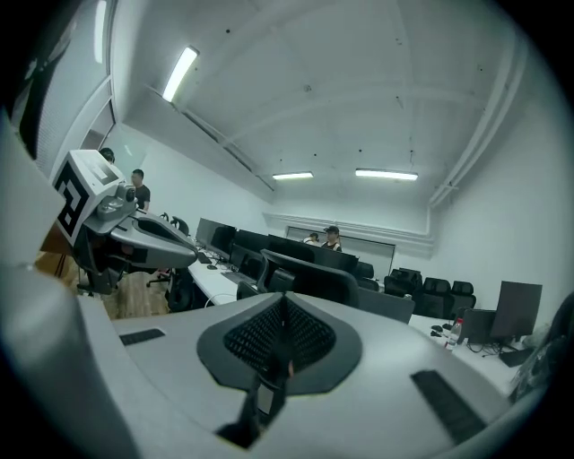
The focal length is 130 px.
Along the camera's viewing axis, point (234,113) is 229.0cm out.
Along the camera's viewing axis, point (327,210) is 400.8cm out.
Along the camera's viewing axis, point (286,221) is 472.2cm out.
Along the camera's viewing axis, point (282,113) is 209.4cm out.
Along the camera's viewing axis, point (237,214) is 404.0cm out.
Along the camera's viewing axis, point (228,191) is 370.8cm out.
